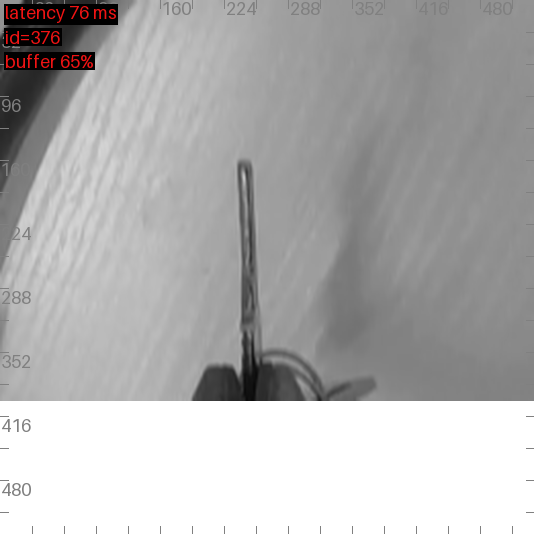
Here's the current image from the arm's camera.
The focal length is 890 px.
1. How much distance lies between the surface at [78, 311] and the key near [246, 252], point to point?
4.0 cm or so.
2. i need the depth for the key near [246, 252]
Its depth is about 17.7 cm.
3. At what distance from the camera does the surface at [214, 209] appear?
It's 18.1 cm away.
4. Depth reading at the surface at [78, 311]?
That's 18.8 cm.
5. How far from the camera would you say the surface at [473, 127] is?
It's 17.0 cm away.
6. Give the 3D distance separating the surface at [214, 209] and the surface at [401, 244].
About 3.8 cm, straight-line.
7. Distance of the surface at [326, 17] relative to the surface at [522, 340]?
~7.3 cm
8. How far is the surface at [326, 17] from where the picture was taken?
It's 17.3 cm away.
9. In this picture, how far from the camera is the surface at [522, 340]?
Around 17.1 cm.
